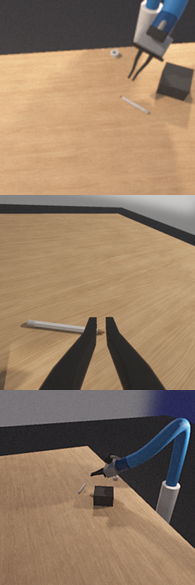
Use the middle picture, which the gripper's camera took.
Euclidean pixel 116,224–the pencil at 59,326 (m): 0.568
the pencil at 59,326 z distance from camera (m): 0.186
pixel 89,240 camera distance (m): 0.444
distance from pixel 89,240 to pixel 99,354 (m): 0.362
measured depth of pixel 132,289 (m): 0.276
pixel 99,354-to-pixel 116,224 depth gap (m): 0.451
